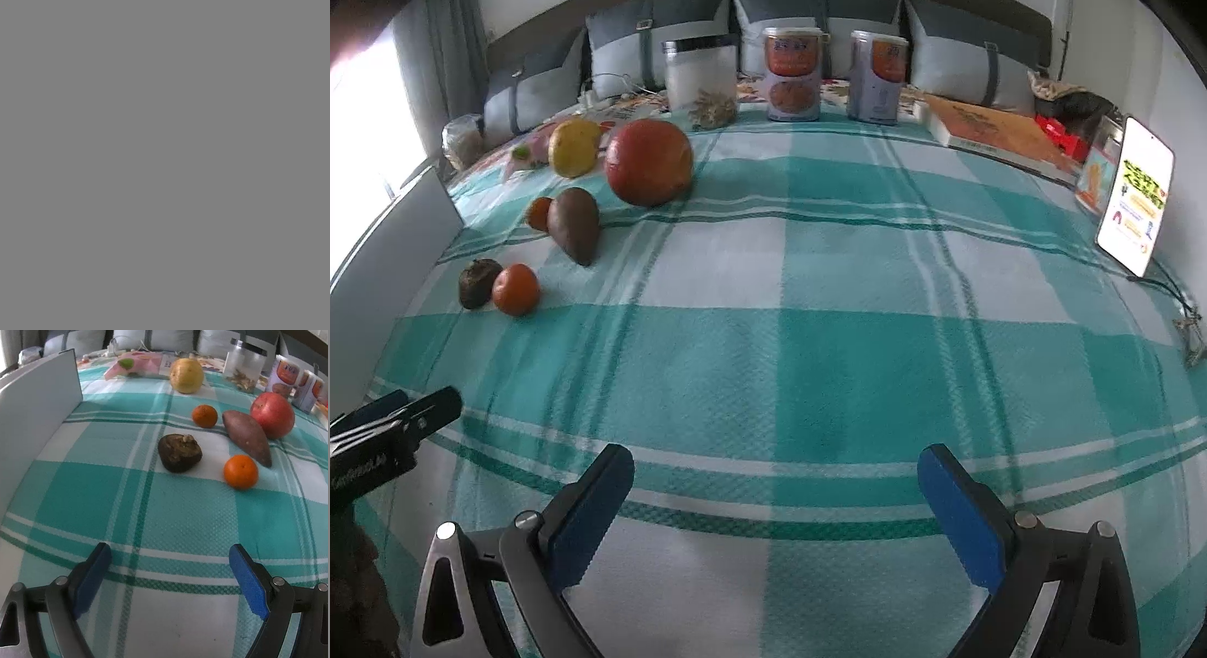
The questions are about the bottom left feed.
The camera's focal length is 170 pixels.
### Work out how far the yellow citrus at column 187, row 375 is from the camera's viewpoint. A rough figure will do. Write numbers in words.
nine inches

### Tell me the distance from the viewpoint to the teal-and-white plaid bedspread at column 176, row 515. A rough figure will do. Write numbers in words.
five inches

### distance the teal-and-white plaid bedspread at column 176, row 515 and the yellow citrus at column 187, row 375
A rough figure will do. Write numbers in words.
nine inches

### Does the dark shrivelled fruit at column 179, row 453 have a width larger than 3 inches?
nope

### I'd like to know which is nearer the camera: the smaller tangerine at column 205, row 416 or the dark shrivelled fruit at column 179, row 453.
the dark shrivelled fruit

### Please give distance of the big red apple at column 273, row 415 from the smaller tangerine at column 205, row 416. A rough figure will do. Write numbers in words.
four inches

